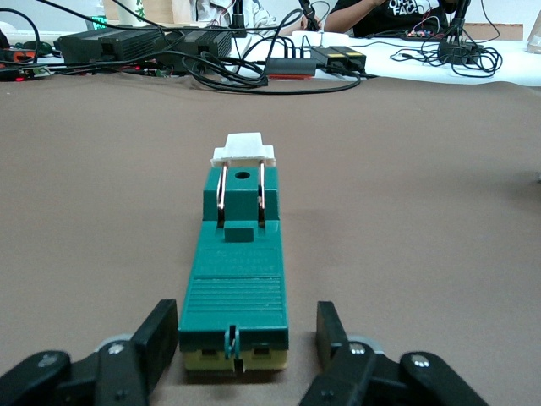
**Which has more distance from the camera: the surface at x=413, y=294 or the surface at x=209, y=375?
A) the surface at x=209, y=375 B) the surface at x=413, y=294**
B)

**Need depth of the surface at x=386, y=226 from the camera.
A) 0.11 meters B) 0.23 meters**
B)

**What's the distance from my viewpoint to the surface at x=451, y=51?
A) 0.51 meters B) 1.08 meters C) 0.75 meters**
C)

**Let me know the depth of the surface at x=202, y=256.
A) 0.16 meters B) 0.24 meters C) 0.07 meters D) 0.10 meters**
A)

